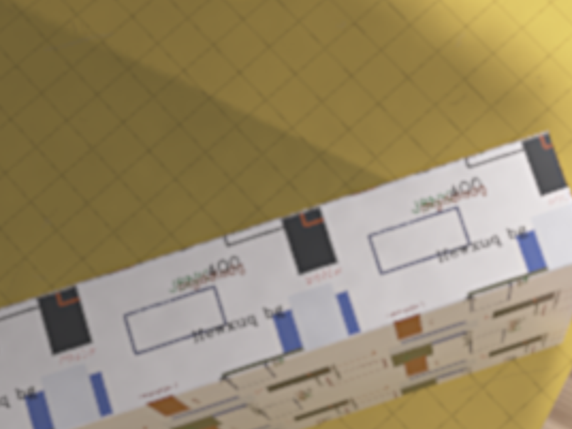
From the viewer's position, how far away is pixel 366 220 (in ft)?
1.905

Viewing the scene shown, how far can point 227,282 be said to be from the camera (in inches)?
22.86

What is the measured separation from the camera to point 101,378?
0.577 metres

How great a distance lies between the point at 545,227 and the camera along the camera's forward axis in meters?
0.571

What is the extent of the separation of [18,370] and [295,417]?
0.570 feet

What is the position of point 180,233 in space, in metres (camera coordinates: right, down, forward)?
(-0.056, 0.010, 0.791)

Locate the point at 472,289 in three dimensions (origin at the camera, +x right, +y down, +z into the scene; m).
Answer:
(0.073, 0.029, 0.568)

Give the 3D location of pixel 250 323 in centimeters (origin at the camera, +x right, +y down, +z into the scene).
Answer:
(-1.4, 4.3, 57.5)

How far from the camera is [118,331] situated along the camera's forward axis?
0.581 metres

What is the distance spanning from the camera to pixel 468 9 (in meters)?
0.805

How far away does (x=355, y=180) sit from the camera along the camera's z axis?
2.582ft

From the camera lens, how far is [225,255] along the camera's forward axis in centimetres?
58.4

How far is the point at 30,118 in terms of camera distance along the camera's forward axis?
818 millimetres
